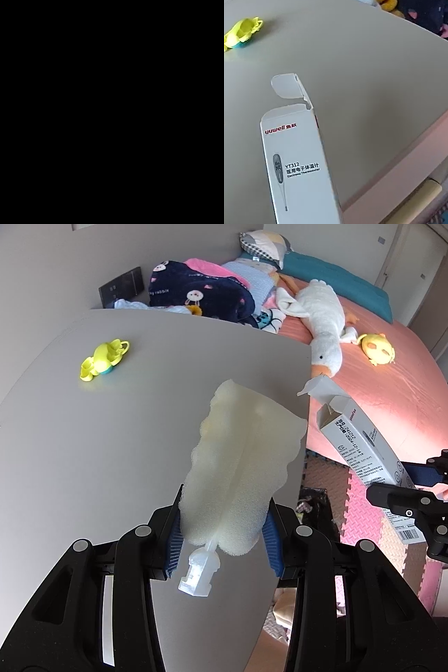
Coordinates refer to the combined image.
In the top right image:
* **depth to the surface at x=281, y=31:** 37.3 centimetres.
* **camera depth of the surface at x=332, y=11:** 38.5 centimetres.
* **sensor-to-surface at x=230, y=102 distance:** 29.8 centimetres.
